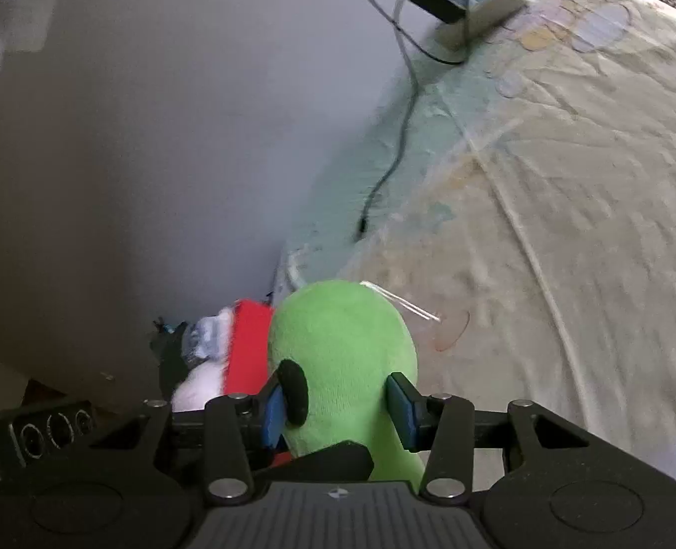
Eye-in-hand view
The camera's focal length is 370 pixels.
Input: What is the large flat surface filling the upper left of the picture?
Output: a plain wall
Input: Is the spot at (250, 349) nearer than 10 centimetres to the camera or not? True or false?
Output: False
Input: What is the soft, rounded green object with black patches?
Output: a green plush toy
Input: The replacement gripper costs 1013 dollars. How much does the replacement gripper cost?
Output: The replacement gripper costs 1013 dollars.
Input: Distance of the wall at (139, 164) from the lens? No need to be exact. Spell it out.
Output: Seventy centimetres
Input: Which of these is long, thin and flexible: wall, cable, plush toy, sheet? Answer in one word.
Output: Cable
